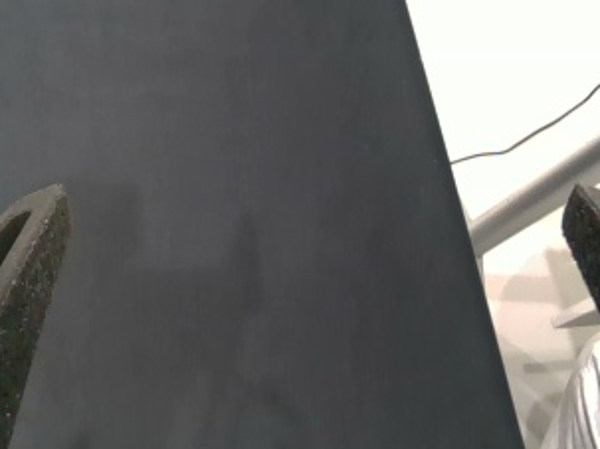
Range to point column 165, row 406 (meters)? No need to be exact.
Maybe 0.34 m.
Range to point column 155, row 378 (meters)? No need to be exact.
Maybe 0.34 m.
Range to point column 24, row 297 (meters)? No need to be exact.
Maybe 0.10 m.
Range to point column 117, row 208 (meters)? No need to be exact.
Maybe 0.37 m.
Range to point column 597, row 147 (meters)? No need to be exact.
Maybe 0.89 m.
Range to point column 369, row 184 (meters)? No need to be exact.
Maybe 0.44 m.
